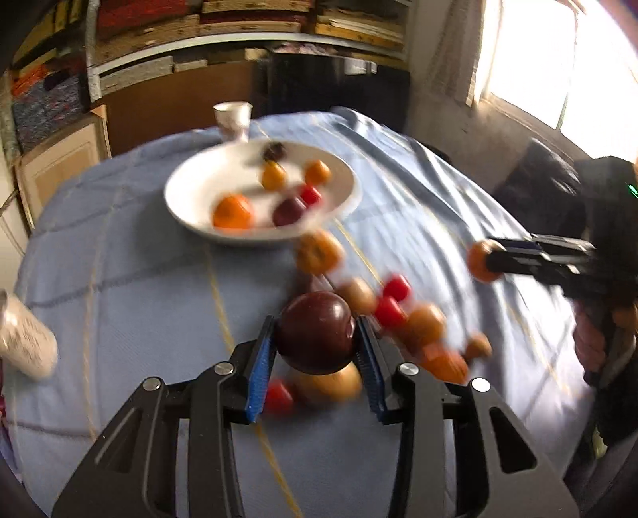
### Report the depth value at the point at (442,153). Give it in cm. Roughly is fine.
137 cm

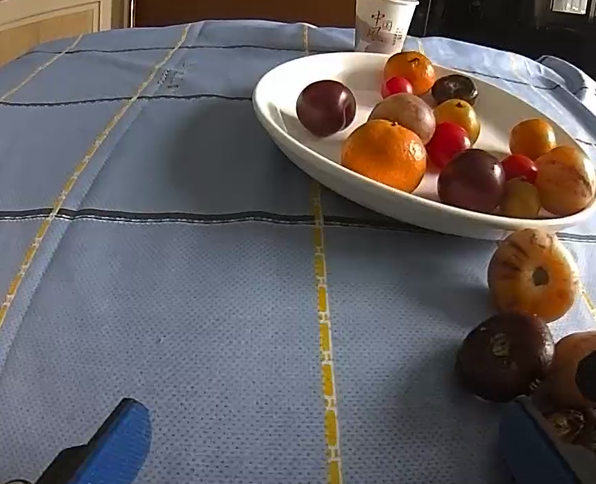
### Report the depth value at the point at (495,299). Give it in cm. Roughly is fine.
19 cm

